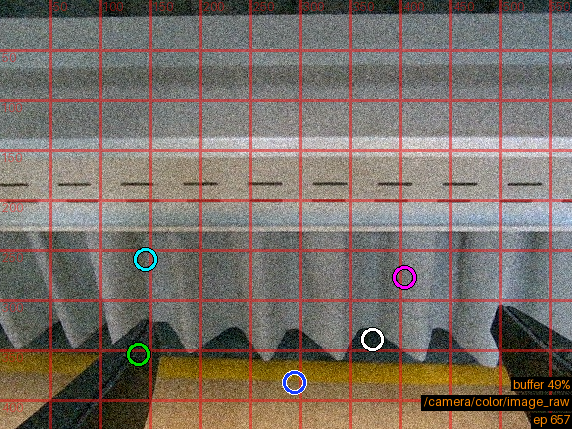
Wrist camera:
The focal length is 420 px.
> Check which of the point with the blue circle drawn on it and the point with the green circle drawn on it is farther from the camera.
the point with the blue circle drawn on it
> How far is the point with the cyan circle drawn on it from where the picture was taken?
78.4 centimeters
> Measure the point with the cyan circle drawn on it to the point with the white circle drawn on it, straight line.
47.2 centimeters
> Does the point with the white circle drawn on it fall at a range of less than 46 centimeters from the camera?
nope
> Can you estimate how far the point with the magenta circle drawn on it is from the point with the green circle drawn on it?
69.6 centimeters
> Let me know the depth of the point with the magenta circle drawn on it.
73.5 centimeters
